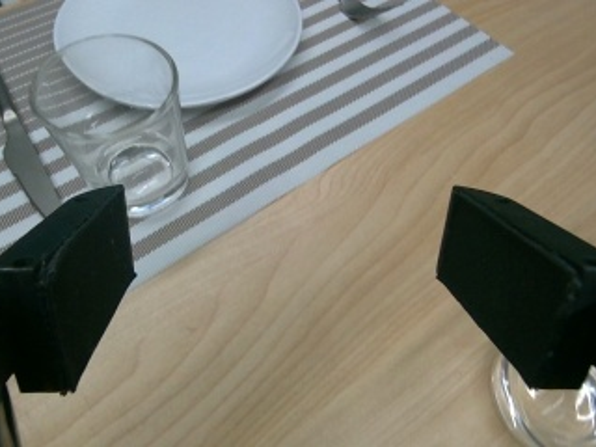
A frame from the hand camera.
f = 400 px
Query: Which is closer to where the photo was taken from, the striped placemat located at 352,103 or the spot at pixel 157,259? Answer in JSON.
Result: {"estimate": "spot at pixel 157,259"}
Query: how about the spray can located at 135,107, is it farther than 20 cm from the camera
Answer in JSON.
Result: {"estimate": null}
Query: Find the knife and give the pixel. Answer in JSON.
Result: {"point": [8, 120]}
